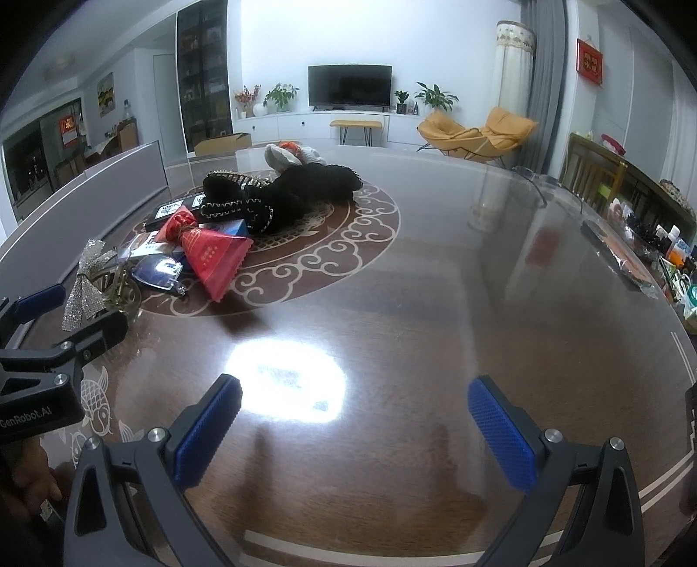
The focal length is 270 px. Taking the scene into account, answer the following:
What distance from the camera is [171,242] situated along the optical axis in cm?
25.7

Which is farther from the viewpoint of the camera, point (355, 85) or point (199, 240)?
point (355, 85)

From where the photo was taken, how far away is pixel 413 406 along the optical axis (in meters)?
0.17

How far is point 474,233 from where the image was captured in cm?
34.9

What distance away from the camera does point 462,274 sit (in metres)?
0.28

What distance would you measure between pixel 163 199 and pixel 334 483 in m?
0.63

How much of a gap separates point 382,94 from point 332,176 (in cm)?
264.7

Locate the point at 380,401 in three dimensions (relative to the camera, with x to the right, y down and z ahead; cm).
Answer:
(2.1, 7.1, 17.9)

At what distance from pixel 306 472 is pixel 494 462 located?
128 millimetres

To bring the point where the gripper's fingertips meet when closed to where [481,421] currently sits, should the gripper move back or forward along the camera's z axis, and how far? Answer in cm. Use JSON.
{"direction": "back", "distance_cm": 2.9}

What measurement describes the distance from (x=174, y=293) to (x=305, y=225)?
189 mm

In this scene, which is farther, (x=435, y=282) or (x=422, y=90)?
(x=422, y=90)

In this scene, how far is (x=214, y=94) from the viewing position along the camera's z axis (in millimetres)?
2118

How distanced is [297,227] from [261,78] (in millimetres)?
3066

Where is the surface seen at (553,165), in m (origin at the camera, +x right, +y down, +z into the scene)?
(1.903, -1.254, 1.740)

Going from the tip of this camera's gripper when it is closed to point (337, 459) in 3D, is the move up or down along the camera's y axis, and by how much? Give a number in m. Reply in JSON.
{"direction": "down", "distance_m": 0.064}

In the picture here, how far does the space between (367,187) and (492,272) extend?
0.28m

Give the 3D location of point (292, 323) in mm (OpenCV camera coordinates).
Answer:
(-49, 20, 228)

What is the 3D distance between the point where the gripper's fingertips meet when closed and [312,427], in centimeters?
6.6

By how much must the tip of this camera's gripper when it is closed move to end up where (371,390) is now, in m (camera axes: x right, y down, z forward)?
(0.014, 0.028, 0.055)

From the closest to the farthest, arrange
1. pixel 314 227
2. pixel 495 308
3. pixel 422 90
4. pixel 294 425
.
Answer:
pixel 294 425 < pixel 495 308 < pixel 314 227 < pixel 422 90

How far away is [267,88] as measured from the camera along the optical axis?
7.159 ft

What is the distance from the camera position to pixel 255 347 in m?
0.21

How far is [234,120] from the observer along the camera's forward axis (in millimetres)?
2327

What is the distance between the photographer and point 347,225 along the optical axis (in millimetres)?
350

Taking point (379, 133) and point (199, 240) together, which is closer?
point (199, 240)

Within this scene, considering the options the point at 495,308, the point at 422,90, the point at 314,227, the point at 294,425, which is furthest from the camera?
the point at 422,90
